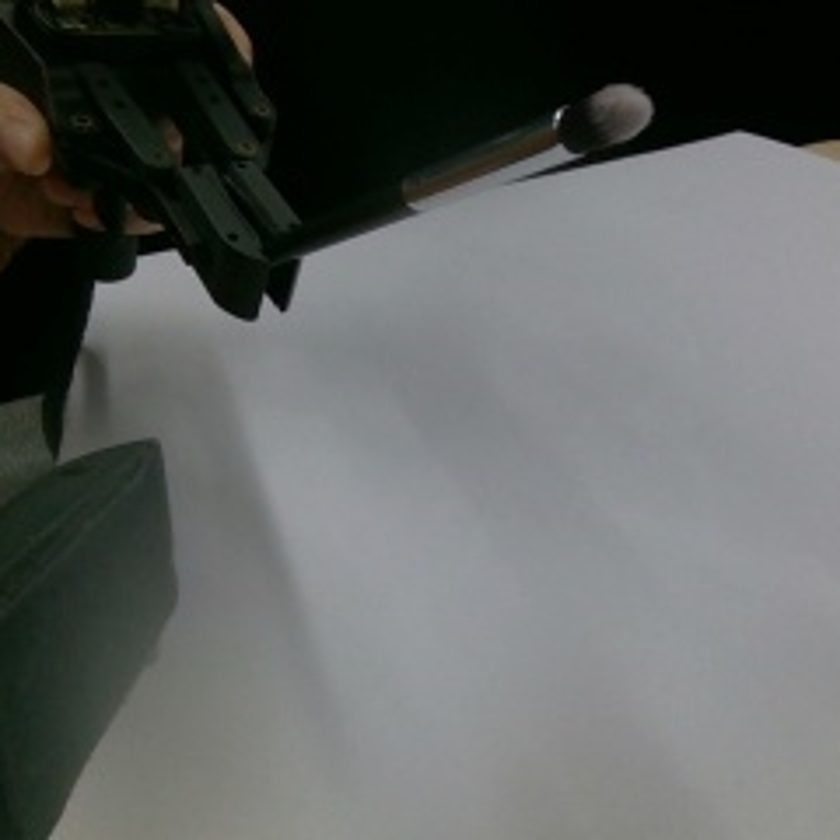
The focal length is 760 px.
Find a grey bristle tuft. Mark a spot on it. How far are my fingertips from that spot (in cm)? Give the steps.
Where the fingertips would meet: pixel (517, 462), depth ≈ 11.2 cm
Grey bristle tuft: pixel (603, 120), depth ≈ 10.9 cm
Ahead = object depth - fingertip depth = 10.9 - 11.2 = -0.3 cm
Right of the fingertips ≈ 1.2 cm
Down from the fingertips ≈ -4.9 cm
Total distance = sqrt(ahead^2 + right^2 + down^2) = sqrt((-0.3)^2 + 1.2^2 + (-4.9)^2) = 5.1 cm
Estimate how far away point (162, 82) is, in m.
0.243
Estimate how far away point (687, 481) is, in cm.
27.4
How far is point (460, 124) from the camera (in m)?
0.872
